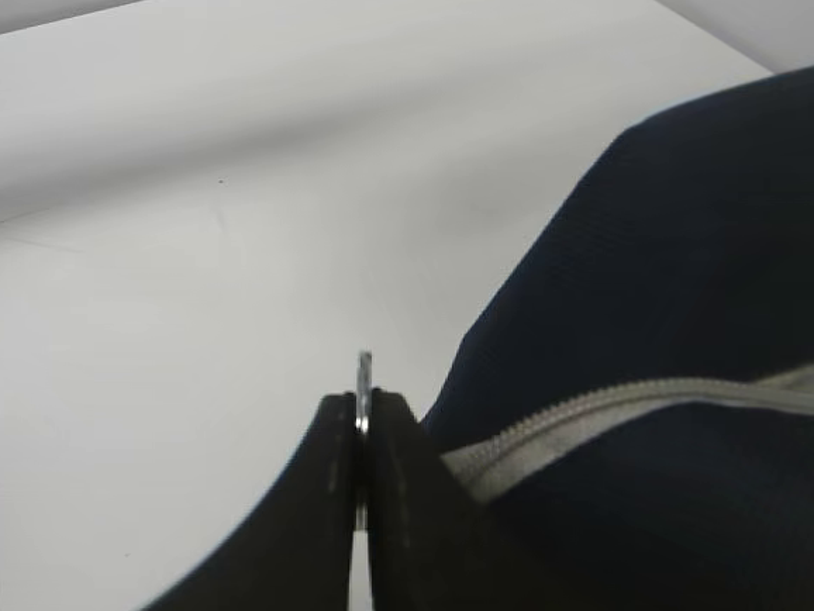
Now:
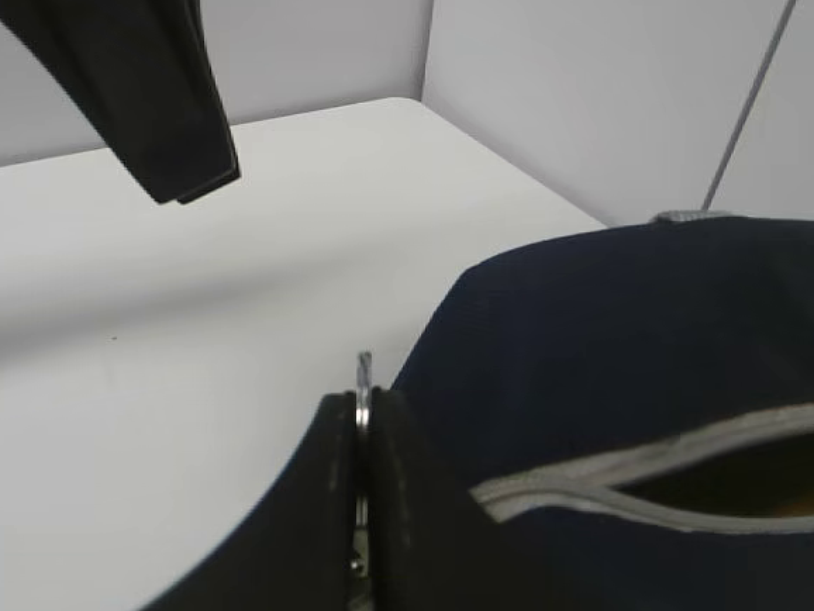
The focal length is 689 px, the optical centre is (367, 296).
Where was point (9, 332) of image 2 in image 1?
[128, 176]
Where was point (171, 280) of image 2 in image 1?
[277, 124]
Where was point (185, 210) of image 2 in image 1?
[286, 51]
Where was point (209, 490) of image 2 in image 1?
[327, 326]
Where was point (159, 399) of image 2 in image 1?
[274, 240]
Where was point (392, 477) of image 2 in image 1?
on the gripper
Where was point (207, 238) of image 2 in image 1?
[310, 80]
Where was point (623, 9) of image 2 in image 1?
out of view
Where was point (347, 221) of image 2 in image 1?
[456, 58]
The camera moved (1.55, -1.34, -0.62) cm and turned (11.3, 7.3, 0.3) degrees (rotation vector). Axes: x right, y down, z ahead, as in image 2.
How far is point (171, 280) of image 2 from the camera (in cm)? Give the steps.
In image 1: (277, 124)
Lens distortion: small
Corrected for the turn = (277, 124) rotated by (-11.3, -7.3, -0.3) degrees = (189, 262)
Shift in x = 189 - 171 = 18 px
Pixels from centre = 189 - 367 = -178 px
Depth = (focal length * move right - pixels from centre * move ahead) / shift = (689 * 1.55 - (-178) * (-0.62)) / 18 = (1067.95 - 110.36) / 18 = 957.59 / 18 = 53.2 cm
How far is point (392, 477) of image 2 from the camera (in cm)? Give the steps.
In image 1: it moves with the camera, so can't triangulate
Depth ~ 8.9 cm
